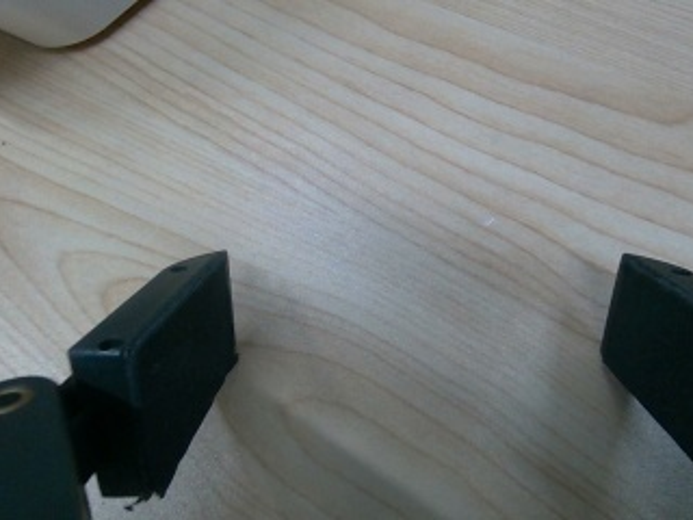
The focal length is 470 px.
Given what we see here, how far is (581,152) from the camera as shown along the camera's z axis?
0.403 feet

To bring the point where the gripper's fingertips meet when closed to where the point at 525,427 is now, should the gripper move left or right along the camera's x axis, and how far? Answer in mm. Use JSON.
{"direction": "right", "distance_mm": 21}

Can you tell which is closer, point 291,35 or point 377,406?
point 377,406

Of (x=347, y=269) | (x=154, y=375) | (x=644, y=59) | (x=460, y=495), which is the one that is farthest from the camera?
(x=644, y=59)

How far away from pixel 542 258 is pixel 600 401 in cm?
3.4

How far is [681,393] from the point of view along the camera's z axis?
0.228 ft

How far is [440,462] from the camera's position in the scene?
0.09 m

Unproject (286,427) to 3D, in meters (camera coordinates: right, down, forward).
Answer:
(-0.012, 0.034, 0.095)

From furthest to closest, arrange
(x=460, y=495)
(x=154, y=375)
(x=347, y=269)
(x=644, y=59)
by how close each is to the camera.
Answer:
(x=644, y=59) > (x=347, y=269) > (x=460, y=495) > (x=154, y=375)

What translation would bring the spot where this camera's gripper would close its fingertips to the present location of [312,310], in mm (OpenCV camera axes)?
(-22, 5, -6)

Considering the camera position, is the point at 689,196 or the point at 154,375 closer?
the point at 154,375

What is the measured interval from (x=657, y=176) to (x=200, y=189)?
0.12 meters

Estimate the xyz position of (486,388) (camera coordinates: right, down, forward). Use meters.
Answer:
(0.029, 0.027, 0.096)

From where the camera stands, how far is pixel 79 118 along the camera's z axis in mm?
138

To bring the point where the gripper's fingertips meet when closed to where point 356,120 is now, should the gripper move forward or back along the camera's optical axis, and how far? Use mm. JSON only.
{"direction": "forward", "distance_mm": 20}

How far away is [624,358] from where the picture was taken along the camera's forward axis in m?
0.09

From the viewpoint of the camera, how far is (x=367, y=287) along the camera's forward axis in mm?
108

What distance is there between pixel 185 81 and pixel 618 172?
4.94 inches

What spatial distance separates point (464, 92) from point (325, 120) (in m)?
0.04

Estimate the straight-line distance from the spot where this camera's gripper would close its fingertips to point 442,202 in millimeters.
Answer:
24

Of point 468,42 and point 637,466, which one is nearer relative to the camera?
point 637,466

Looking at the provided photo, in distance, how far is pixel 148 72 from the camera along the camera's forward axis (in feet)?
0.48

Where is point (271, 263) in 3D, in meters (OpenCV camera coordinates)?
(-0.017, 0.001, 0.112)

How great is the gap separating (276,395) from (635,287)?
71 millimetres

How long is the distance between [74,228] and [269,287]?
0.05 m

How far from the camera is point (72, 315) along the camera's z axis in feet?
0.36

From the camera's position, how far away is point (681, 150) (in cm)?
12.1
